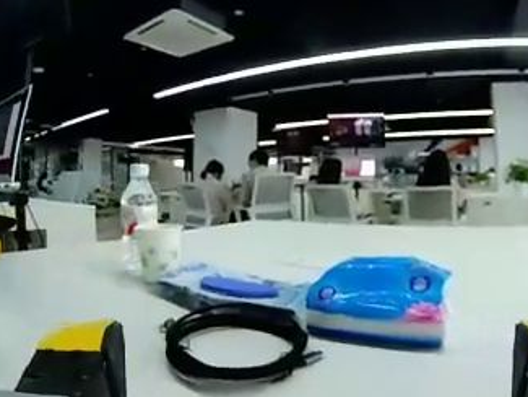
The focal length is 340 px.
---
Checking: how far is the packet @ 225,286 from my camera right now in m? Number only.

0.41

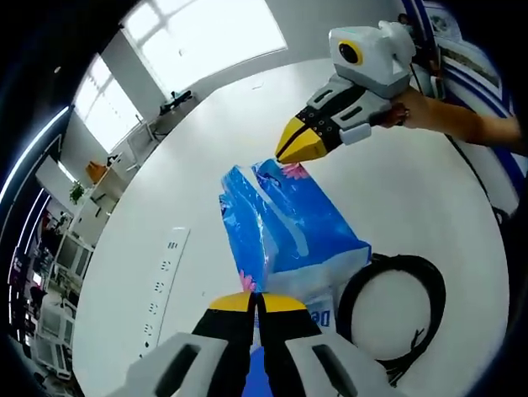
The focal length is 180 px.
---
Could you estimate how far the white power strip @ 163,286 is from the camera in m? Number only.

0.24

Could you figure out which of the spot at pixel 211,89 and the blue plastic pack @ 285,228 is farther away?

spot at pixel 211,89

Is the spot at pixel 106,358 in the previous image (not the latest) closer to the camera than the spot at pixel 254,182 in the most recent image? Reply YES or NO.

YES.

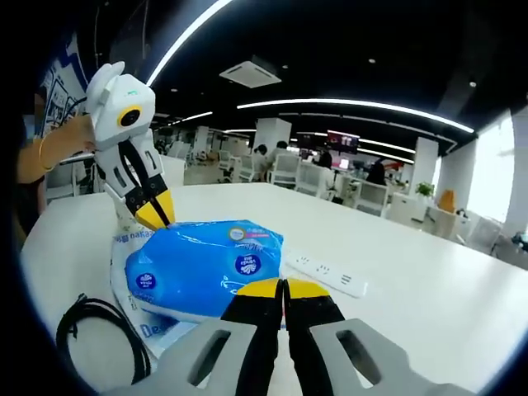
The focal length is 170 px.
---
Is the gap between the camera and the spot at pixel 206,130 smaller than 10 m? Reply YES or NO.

YES.

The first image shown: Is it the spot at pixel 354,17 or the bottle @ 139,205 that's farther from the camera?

spot at pixel 354,17

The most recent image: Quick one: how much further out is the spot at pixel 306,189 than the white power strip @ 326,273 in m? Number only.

2.60

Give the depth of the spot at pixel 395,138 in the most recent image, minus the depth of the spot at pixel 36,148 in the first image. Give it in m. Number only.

-0.92

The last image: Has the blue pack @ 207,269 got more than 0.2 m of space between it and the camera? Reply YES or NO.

NO.

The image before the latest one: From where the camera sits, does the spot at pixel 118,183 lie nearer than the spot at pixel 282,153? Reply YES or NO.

NO.

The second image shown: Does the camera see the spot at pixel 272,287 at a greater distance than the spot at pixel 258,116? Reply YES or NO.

NO.

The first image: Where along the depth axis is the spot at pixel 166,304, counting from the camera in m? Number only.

0.41

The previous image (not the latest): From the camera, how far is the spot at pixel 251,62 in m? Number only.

1.59

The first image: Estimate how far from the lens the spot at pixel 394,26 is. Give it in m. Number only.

3.61

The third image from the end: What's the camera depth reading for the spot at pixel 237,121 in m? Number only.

5.63

